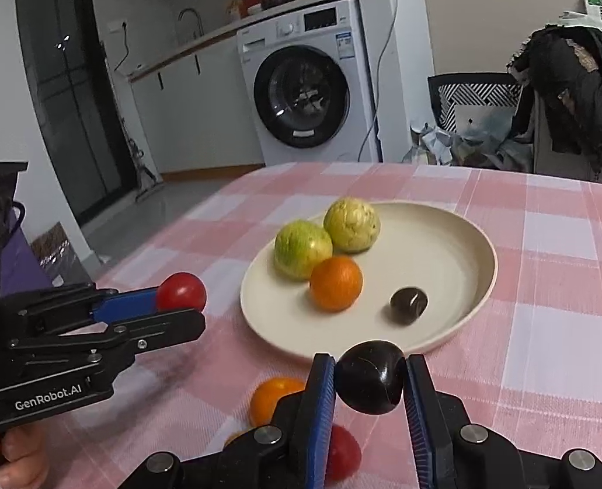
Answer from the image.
Checking point (131, 203) against point (530, 252), the farther from the camera turns out to be point (131, 203).
The depth of point (326, 55) is 131.7cm.
Between point (595, 406) and point (573, 343), the more distant from the lens is point (573, 343).
Looking through the camera, point (578, 395) is about 14.5cm away.
